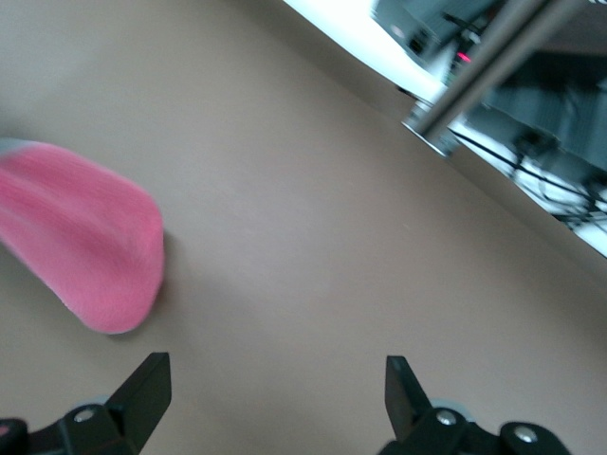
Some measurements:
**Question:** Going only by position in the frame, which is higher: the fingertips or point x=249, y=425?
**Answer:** In the frame, the fingertips appear higher than point x=249, y=425.

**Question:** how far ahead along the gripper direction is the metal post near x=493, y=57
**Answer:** The approach depth from the fingertips to the metal post near x=493, y=57 is about 0.232 meters.

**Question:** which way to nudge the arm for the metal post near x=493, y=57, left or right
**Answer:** To line up with the metal post near x=493, y=57, the gripper must shift right.

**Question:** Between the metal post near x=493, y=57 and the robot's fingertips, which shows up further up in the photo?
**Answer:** In the photo, the metal post near x=493, y=57 appears further up.

